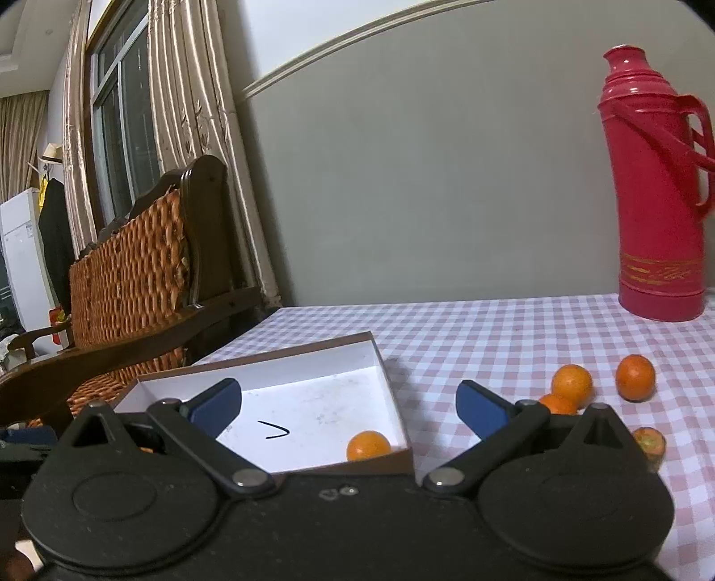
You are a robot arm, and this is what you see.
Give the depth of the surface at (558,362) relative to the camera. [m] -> 0.302
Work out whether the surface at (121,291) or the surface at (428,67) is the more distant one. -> surface at (121,291)
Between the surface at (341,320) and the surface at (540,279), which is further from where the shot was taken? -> surface at (341,320)
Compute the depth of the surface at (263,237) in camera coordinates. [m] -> 0.760
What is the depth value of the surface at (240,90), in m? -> 0.696
